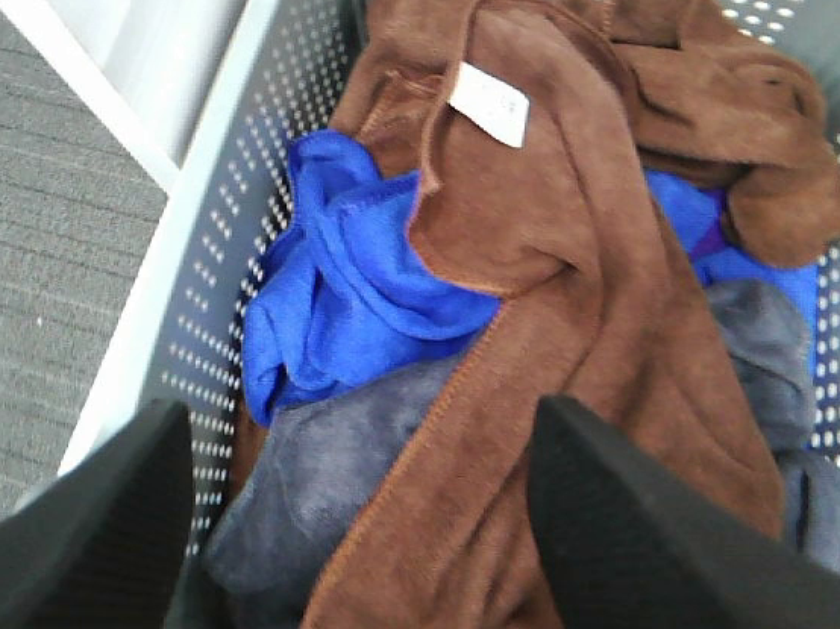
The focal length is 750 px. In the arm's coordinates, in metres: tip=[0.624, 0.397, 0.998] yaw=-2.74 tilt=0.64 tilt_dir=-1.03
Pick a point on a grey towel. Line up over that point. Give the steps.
Grey towel: at (317, 494)
Going straight down, the gripper lands at: (390, 459)
Error right in the image ≈ -0.027 m
Error up in the image ≈ -0.013 m
Image right, in the arm's axes = (cos(yaw), sin(yaw)) = (cos(-2.74), sin(-2.74)) = (-0.920, -0.391)
Image up, in the arm's axes = (-sin(yaw), cos(yaw)) = (0.391, -0.920)
Move = error right × image right + error up × image up = -0.027 × (-0.920, -0.391) + (-0.013) × (0.391, -0.920) = (0.020, 0.023) m
New position = tip + move = (0.624, 0.397) + (0.020, 0.023) = (0.644, 0.420) m
Length of the move = √(0.020² + 0.023²) = 0.030 m
Lined up to begin with (within 0.02 m)? 0.030 ≥ 0.02, so no
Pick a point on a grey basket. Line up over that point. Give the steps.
Grey basket: at (263, 153)
Going straight down, the gripper lands at: (390, 459)
Error right in the image ≈ -0.054 m
Error up in the image ≈ 0.124 m
Image right, in the arm's axes = (cos(yaw), sin(yaw)) = (cos(-2.74), sin(-2.74)) = (-0.920, -0.391)
Image up, in the arm's axes = (-sin(yaw), cos(yaw)) = (0.391, -0.920)
Move = error right × image right + error up × image up = -0.054 × (-0.920, -0.391) + 0.124 × (0.391, -0.920) = (0.098, -0.093) m
New position = tip + move = (0.624, 0.397) + (0.098, -0.093) = (0.722, 0.304) m
Length of the move = √(0.098² + (-0.093)²) = 0.135 m
Lined up to begin with (within 0.02 m)? 0.135 ≥ 0.02, so no
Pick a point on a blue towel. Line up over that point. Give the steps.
Blue towel: at (347, 282)
Going straight down, the gripper lands at: (390, 459)
Error right in the image ≈ -0.019 m
Error up in the image ≈ 0.073 m
Image right, in the arm's axes = (cos(yaw), sin(yaw)) = (cos(-2.74), sin(-2.74)) = (-0.920, -0.391)
Image up, in the arm's axes = (-sin(yaw), cos(yaw)) = (0.391, -0.920)
Move = error right × image right + error up × image up = -0.019 × (-0.920, -0.391) + 0.073 × (0.391, -0.920) = (0.046, -0.060) m
New position = tip + move = (0.624, 0.397) + (0.046, -0.060) = (0.670, 0.337) m
Length of the move = √(0.046² + (-0.060)²) = 0.076 m
Lined up to begin with (within 0.02 m)? 0.076 ≥ 0.02, so no
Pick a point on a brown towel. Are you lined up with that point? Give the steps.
Brown towel: at (558, 261)
Going straight down, the gripper lands at: (390, 459)
Error right in the image ≈ 0.065 m
Error up in the image ≈ 0.073 m
Image right, in the arm's axes = (cos(yaw), sin(yaw)) = (cos(-2.74), sin(-2.74)) = (-0.920, -0.391)
Image up, in the arm's axes = (-sin(yaw), cos(yaw)) = (0.391, -0.920)
Move = error right × image right + error up × image up = 0.065 × (-0.920, -0.391) + 0.073 × (0.391, -0.920) = (-0.031, -0.093) m
New position = tip + move = (0.624, 0.397) + (-0.031, -0.093) = (0.593, 0.304) m
Length of the move = √((-0.031)² + (-0.093)²) = 0.098 m
Lined up (within 0.02 m)? 0.098 ≥ 0.02, so no
